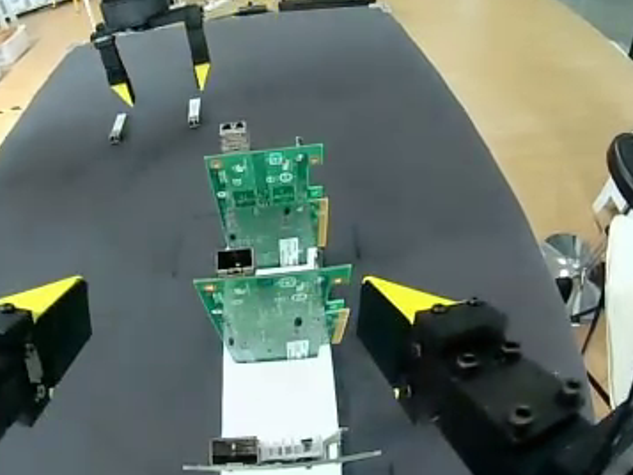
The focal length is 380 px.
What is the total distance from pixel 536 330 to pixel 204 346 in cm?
27.3

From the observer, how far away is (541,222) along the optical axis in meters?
1.28

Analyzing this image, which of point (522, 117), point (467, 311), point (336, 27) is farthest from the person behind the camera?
point (522, 117)

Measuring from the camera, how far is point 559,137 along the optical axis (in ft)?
5.04

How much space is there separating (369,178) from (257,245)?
6.66 inches

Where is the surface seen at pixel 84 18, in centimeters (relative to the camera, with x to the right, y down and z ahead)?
(-216.3, -202.3, 258.4)

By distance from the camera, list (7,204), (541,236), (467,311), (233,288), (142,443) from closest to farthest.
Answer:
(467,311) → (233,288) → (142,443) → (7,204) → (541,236)

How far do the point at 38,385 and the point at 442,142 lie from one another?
1.409 feet

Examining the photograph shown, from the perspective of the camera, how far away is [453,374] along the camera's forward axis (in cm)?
7.2

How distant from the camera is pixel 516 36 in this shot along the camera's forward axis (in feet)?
6.97

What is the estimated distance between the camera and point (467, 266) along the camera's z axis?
31.8 centimetres

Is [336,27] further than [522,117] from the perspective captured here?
No

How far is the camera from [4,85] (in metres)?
1.96

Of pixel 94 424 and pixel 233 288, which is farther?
pixel 94 424

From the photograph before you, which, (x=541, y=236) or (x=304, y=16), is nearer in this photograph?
(x=304, y=16)

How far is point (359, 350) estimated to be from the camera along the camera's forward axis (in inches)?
10.96

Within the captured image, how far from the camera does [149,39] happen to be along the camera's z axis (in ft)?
1.90

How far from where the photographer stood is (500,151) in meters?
1.49

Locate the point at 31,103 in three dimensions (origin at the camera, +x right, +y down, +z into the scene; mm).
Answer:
(-483, -210, 472)

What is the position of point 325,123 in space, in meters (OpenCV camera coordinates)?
(0.013, -0.135, 0.433)

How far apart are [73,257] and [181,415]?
19.4cm

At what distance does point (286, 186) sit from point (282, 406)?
5.95 inches

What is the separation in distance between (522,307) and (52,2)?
489.2 cm
